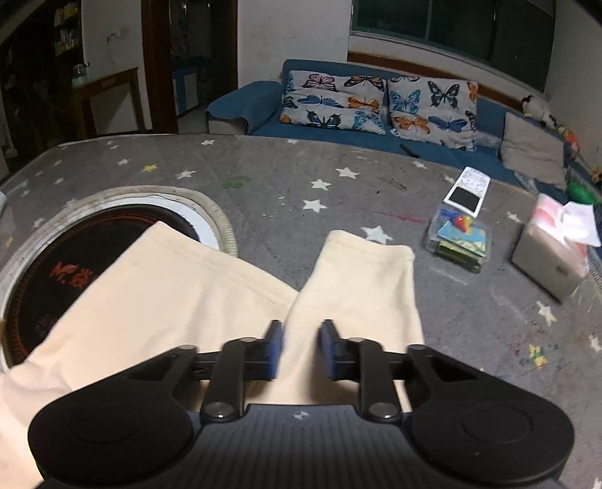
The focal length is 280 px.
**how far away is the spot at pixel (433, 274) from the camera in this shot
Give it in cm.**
22 centimetres

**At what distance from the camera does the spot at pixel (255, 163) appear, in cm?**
35 centimetres

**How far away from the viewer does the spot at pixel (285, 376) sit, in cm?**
14 centimetres

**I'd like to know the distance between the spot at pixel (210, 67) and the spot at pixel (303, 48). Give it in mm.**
2049 millimetres

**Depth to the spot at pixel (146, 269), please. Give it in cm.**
20 centimetres

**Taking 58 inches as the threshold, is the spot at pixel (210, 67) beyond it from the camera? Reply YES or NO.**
YES

